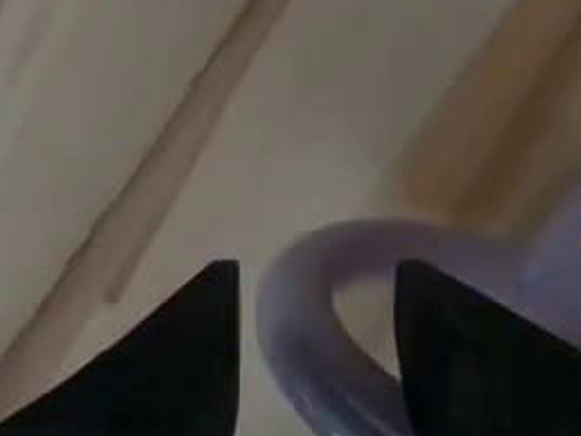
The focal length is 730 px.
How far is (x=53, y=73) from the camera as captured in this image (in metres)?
0.20

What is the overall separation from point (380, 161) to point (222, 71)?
1.83 inches

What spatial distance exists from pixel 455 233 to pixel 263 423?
0.269 feet

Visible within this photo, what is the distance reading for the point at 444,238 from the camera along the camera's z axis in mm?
182

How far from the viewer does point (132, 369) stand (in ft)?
0.23

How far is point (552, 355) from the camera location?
7.7cm

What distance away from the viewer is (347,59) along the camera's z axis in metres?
0.18

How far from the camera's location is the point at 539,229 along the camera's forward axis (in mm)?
181

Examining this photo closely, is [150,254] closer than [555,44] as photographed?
No

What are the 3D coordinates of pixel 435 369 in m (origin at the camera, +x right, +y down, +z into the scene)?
(0.017, 0.018, 0.091)

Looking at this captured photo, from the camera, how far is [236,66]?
0.18 metres

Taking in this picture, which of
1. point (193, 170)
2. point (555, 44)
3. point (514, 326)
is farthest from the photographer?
point (193, 170)

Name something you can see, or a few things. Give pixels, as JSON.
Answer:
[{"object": "handle", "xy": [299, 353]}]

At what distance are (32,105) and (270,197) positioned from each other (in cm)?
7.3

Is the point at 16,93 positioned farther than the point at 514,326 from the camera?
Yes

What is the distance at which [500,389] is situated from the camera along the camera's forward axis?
73 millimetres

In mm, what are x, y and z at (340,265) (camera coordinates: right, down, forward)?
(11, 11, 174)

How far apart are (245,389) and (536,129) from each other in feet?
0.36
